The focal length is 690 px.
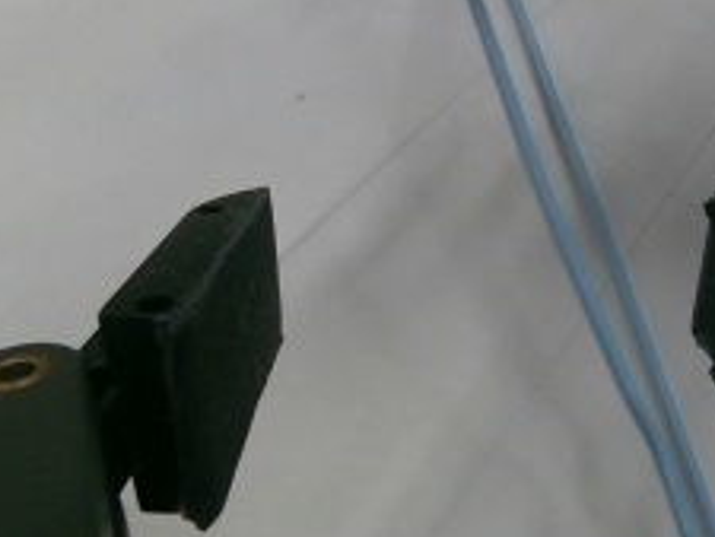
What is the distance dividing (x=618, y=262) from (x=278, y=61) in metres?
0.153

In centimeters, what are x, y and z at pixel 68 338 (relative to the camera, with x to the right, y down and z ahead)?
(-8.4, 2.1, 21.3)

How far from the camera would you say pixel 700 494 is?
0.199m

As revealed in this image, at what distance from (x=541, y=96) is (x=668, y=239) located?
0.263 ft

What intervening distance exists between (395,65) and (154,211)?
114mm

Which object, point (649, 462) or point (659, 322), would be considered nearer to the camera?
point (649, 462)

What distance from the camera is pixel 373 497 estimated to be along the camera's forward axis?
19.3cm

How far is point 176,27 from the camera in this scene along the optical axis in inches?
11.27

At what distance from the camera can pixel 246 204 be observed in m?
0.108

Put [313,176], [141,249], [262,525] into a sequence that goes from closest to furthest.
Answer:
[262,525] < [141,249] < [313,176]

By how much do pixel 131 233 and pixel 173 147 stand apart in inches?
1.48

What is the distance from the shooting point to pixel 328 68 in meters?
0.281

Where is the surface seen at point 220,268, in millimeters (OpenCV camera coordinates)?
(-17, 0, 90)

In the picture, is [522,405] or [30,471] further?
[522,405]

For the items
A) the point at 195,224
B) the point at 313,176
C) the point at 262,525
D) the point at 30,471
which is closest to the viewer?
the point at 30,471

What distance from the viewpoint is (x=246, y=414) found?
0.098m

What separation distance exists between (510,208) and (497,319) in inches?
1.87

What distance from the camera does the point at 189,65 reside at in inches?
10.86

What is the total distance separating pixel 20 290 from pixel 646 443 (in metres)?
0.198

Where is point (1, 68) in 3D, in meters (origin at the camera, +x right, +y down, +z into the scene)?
(-0.126, -0.071, 0.267)

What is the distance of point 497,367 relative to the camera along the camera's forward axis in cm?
21.7

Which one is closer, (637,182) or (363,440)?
(363,440)

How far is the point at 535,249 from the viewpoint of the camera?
0.242 metres
